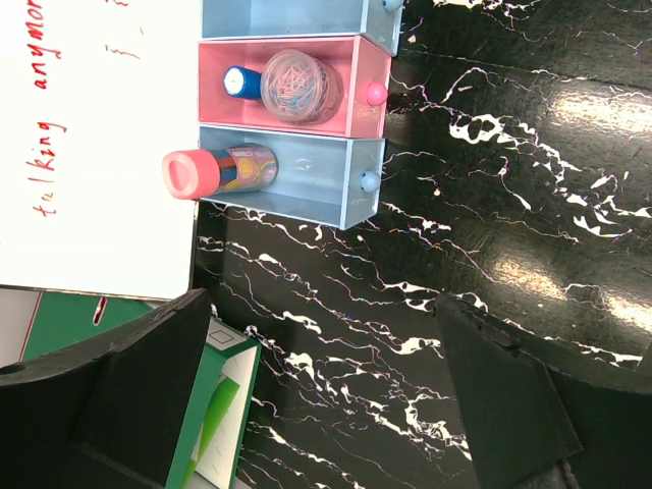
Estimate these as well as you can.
pixel column 61, row 208 behind the pink-capped cylinder at pixel column 219, row 171 (depth)	9.4 cm
pixel column 437, row 274 compared to pixel column 636, row 143, nearer	pixel column 636, row 143
d(the pink-capped cylinder at pixel column 219, row 171, pixel column 437, row 274)	22.3 cm
greater camera distance (pixel column 525, row 231, pixel column 486, row 325)	pixel column 525, row 231
camera-to-blue-capped small tube at pixel column 241, row 82 distance	35.7 cm
pixel column 354, row 467 / the blue-capped small tube at pixel column 241, row 82 distance	44.2 cm
est. distance pixel column 486, row 325 to pixel column 636, row 143	27.7 cm
